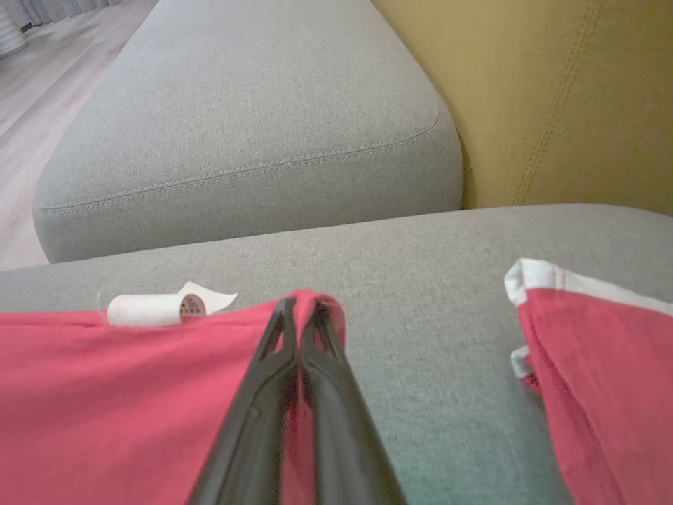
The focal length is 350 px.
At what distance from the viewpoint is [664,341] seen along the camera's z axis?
0.138 metres

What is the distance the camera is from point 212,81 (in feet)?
1.552

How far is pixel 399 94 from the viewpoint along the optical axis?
0.434 metres

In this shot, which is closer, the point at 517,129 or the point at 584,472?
the point at 584,472

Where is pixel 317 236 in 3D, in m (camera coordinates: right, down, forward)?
(-0.015, -0.012, 0.273)

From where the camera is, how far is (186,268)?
0.828 feet

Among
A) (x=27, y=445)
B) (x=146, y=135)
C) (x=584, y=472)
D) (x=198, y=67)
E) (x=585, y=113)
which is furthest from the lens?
(x=198, y=67)

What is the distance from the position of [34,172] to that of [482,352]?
1.486 m

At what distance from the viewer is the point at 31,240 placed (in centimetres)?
85.4

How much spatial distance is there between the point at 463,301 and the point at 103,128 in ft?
1.588

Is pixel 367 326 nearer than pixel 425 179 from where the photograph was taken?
Yes

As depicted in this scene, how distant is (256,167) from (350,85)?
0.165 m

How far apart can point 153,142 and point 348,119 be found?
0.233 metres

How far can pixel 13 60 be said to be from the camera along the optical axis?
2.110 meters

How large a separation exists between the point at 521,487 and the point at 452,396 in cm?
4.2

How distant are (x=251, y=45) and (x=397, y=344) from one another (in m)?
0.543

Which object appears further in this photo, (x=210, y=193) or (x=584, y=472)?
(x=210, y=193)

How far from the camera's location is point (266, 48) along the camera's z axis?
530 mm

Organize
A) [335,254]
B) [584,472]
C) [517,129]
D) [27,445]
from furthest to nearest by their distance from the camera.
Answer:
1. [517,129]
2. [335,254]
3. [27,445]
4. [584,472]

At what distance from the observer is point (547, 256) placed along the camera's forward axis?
231 mm

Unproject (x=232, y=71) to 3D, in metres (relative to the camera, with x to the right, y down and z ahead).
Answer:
(-0.145, -0.251, 0.484)

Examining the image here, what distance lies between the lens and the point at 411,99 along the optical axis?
431mm

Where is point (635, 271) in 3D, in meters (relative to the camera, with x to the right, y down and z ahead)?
(0.179, 0.012, 0.222)
